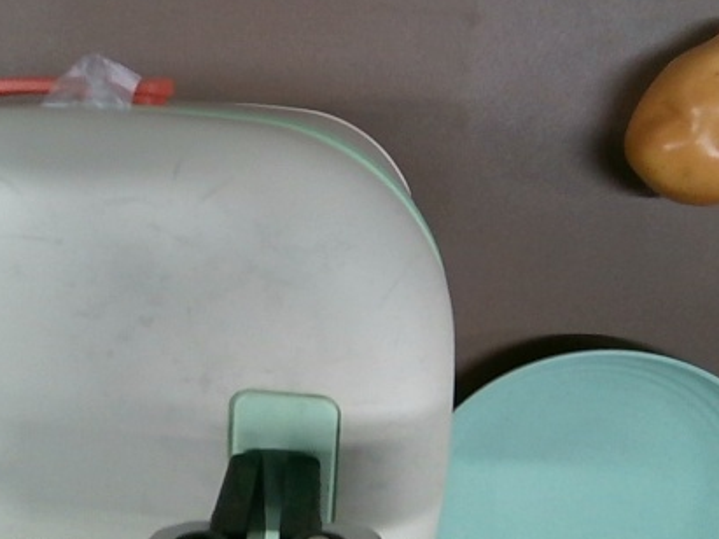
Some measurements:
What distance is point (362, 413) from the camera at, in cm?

16.5 cm

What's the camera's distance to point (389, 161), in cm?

30.5 cm

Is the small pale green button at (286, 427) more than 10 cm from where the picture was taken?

yes

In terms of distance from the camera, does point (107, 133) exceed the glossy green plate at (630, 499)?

no

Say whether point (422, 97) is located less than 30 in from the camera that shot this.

yes

